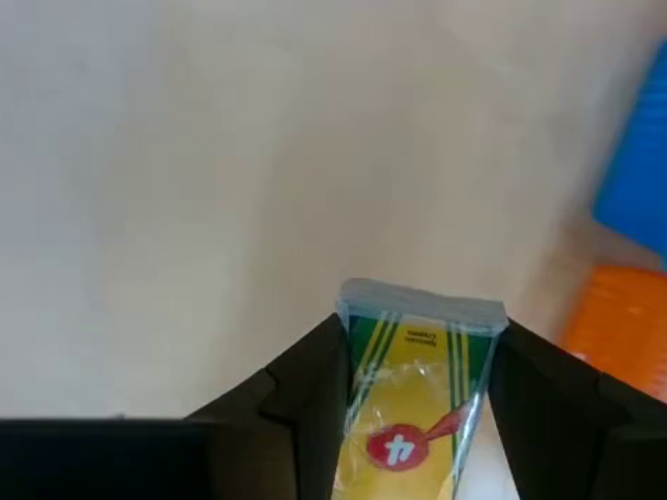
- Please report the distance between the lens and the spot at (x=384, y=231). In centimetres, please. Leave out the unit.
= 20.0
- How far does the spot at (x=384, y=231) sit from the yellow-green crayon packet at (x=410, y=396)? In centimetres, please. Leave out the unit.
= 11.7
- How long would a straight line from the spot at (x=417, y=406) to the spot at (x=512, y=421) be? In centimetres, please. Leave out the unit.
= 1.8
